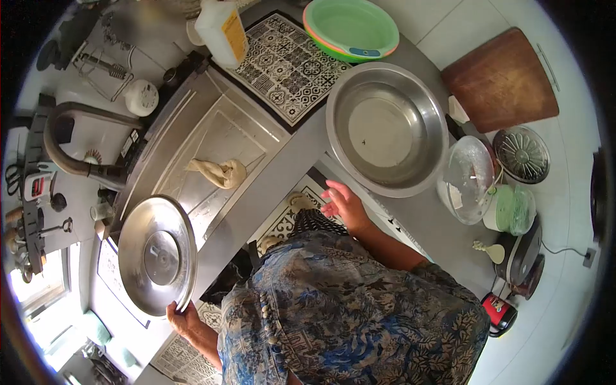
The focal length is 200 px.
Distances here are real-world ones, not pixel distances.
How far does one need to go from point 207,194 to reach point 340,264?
64.1 centimetres

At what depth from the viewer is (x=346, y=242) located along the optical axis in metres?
0.403

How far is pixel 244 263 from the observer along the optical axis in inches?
23.26

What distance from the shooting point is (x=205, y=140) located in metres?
0.682

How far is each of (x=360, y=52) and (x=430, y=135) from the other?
0.976 feet

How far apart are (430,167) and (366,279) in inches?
15.22

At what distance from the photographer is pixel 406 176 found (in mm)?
493

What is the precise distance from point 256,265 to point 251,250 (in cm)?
4.2

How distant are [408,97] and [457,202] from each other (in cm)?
37.6

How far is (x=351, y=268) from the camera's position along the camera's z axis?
0.258m

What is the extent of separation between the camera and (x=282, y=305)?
0.223m

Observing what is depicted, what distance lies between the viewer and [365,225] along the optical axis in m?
0.403

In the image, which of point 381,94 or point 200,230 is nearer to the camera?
point 381,94

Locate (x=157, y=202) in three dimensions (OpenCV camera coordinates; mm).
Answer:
(-390, 16, 425)

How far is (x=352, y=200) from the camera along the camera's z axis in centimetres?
41.5

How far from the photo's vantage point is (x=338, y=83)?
0.403 metres

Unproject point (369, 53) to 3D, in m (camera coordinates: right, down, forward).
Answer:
(0.164, -0.357, 0.376)

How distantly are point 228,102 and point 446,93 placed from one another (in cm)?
82.3

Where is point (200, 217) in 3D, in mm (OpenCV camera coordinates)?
(-413, 82, 715)
